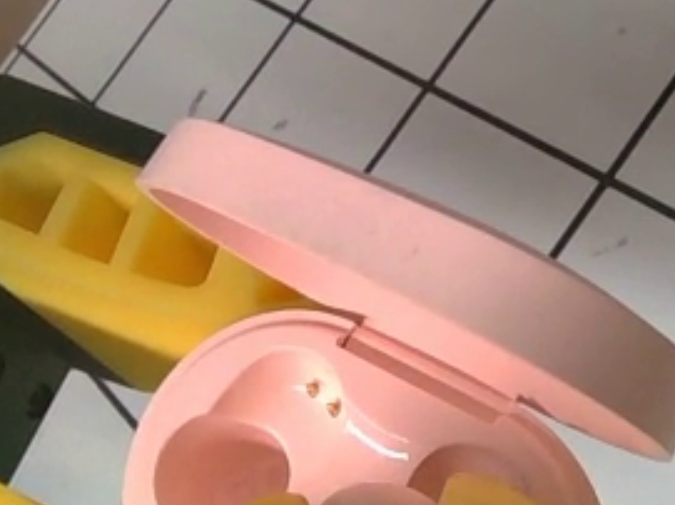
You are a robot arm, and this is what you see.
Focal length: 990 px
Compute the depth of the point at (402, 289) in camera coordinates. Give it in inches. 3.3 inches
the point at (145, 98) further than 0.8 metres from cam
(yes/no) no
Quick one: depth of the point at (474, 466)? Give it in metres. 0.108 metres
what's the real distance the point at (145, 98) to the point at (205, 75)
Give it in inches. 1.6 inches
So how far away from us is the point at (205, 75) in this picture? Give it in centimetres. 51.9 centimetres
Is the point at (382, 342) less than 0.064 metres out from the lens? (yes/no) no
